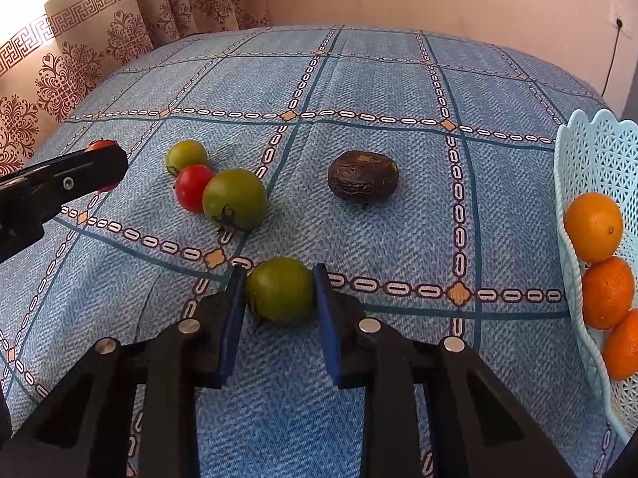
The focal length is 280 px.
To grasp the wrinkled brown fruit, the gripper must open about 4 cm.
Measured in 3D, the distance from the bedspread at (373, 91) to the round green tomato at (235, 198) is 16 cm.
